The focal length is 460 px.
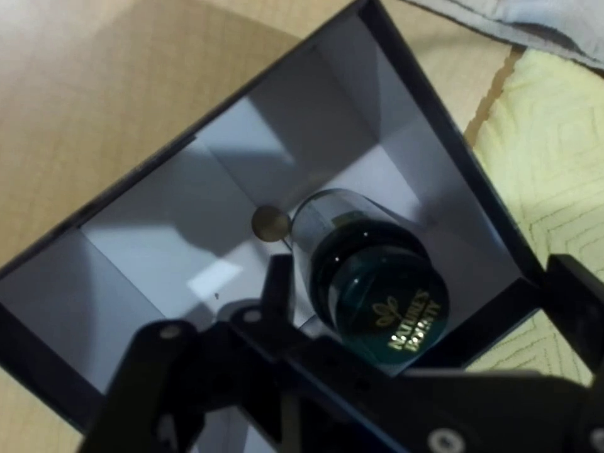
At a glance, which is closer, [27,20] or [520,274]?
[520,274]

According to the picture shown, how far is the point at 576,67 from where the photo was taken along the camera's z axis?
9.51 inches

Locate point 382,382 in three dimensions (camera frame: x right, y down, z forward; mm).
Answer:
(15, 29, 85)

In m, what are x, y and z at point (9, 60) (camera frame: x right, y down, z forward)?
(-0.131, -0.075, 0.219)

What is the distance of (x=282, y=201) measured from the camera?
0.24m

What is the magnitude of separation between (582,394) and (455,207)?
121mm

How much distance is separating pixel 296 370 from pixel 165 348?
1.24 inches

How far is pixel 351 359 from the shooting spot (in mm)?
92

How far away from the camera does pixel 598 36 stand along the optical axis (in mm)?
230

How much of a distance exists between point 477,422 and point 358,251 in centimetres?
8.6

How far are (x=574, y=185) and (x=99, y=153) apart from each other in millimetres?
260

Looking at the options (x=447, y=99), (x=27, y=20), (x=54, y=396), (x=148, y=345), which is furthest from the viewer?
(x=447, y=99)

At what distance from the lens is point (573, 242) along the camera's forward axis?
0.27m

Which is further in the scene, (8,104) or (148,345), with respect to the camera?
(8,104)

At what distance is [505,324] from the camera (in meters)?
0.16

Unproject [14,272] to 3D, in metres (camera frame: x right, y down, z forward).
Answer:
(-0.100, 0.016, 0.168)

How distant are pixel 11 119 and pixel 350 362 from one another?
8.29 inches

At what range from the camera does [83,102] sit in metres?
0.23

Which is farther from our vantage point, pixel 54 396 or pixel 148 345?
pixel 54 396

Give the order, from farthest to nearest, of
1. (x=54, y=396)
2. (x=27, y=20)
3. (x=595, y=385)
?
(x=27, y=20) > (x=54, y=396) > (x=595, y=385)

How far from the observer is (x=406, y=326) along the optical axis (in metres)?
0.15

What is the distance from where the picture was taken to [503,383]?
0.304 feet

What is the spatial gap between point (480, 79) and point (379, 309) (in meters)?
0.16
